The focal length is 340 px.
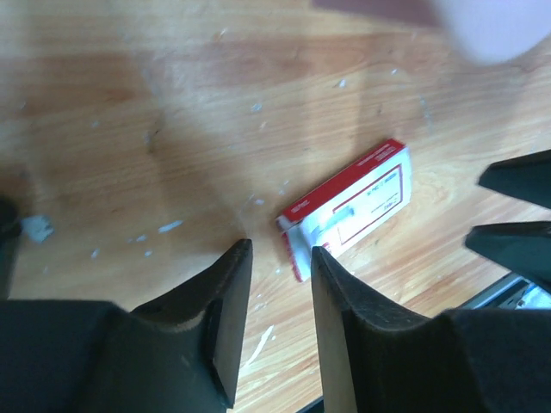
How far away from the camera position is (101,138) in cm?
9.9

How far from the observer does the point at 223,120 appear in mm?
117

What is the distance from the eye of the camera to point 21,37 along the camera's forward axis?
0.079m

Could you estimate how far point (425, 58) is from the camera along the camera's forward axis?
6.12 inches

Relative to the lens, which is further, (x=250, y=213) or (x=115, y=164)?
(x=250, y=213)

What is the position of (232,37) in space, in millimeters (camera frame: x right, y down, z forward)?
(-15, -54, 105)

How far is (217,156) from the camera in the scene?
0.122 meters

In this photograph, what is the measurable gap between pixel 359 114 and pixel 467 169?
121 mm

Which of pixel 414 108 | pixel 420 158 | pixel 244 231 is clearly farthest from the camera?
pixel 420 158

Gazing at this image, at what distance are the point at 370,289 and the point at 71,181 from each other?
9.4 cm

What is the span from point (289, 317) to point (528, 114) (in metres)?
0.220

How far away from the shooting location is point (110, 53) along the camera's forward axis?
0.295 ft

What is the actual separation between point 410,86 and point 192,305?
0.462 feet

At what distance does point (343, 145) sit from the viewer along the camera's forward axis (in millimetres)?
154

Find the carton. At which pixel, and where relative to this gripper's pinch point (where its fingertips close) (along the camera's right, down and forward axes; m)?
(349, 207), offset (0.033, -0.019, 0.010)

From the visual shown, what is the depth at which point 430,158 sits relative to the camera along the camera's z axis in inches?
7.78

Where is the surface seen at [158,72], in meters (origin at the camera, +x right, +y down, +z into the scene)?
(-0.036, -0.040, 0.099)

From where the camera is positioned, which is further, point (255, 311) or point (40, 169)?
point (255, 311)
